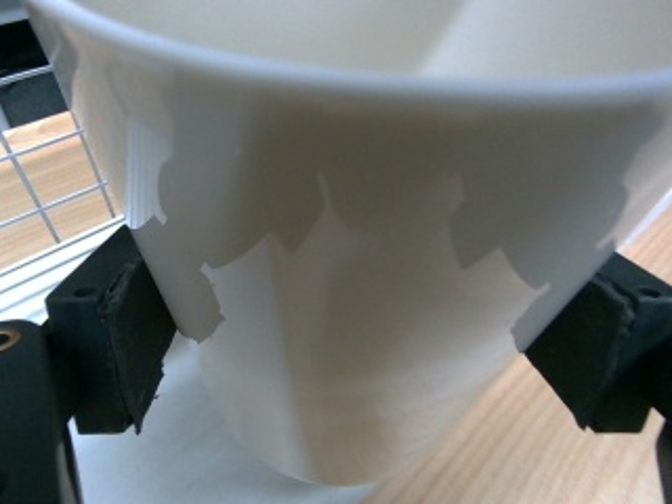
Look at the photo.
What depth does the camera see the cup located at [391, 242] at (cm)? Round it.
It's roughly 4 centimeters from the lens.
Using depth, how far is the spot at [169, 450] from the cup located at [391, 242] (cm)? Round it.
About 12 centimeters apart.
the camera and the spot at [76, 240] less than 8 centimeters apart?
No
